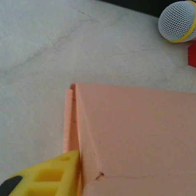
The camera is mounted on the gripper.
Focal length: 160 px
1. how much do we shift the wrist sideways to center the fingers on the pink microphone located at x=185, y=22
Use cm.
11.5cm right
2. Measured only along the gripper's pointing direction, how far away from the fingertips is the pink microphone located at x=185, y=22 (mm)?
151mm
